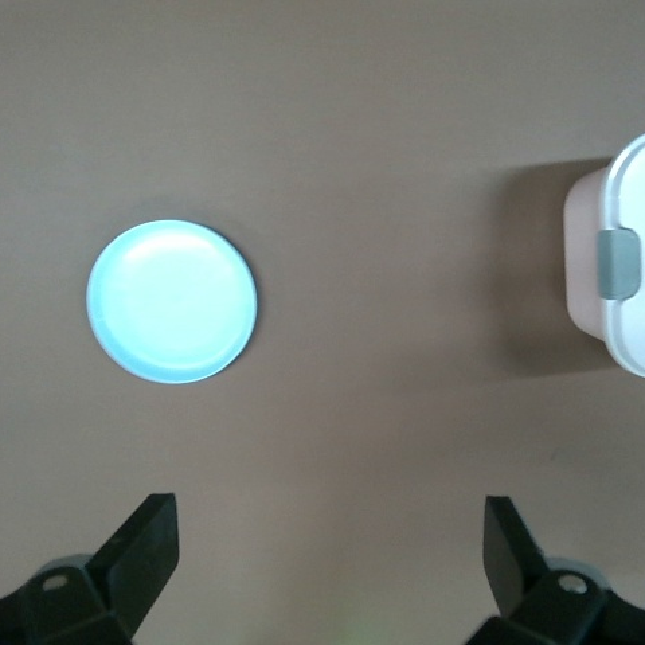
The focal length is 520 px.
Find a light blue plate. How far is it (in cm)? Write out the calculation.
Position in the image: (172, 296)
Edge pixels: (88, 302), (255, 302)
Size in the image = 255 − 88 = 167 px
Physical size ≈ 18.6 cm
Distance = focal length × physical size ÷ size in the image = 520 × 18.6 ÷ 167 = 57.9 cm
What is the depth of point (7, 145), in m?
0.56
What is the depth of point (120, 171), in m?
0.57
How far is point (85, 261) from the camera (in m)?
0.59
